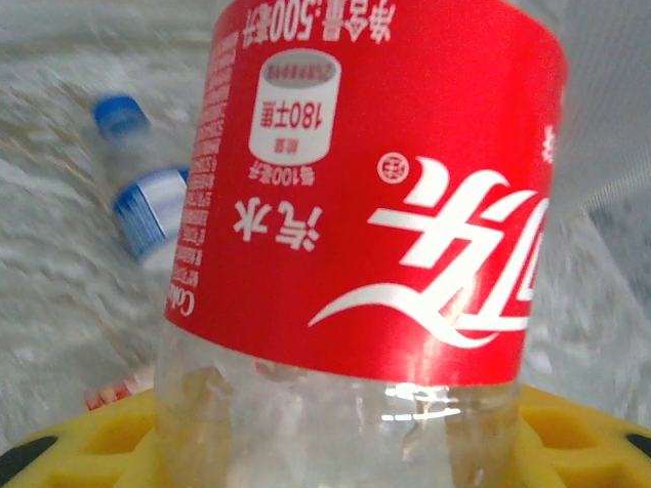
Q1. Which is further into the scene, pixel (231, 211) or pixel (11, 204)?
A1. pixel (11, 204)

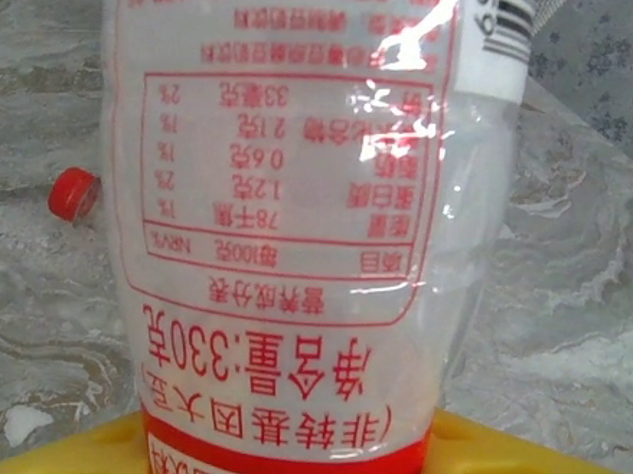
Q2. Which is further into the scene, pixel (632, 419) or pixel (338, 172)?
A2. pixel (632, 419)

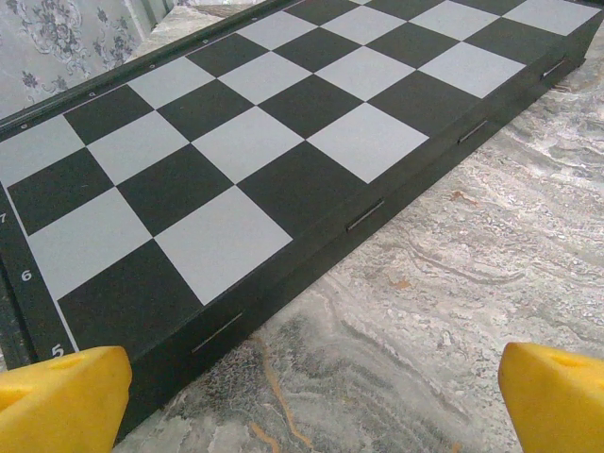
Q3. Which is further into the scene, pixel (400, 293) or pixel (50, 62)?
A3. pixel (50, 62)

